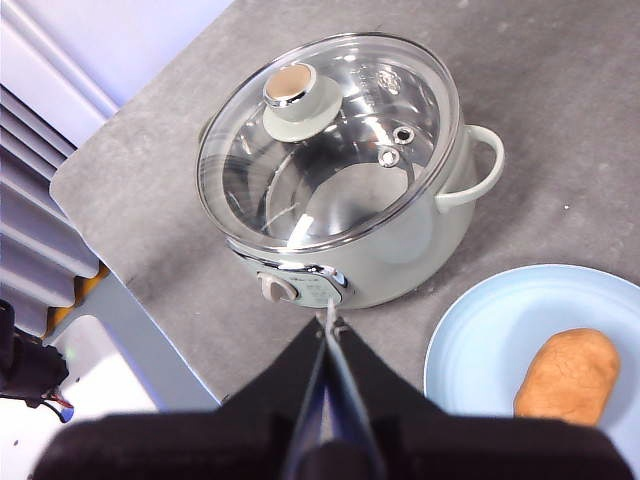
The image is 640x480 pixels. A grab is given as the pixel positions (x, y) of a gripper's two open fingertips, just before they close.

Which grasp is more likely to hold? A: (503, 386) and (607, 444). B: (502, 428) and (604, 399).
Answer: A

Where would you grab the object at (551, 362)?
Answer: [[517, 357], [624, 409]]

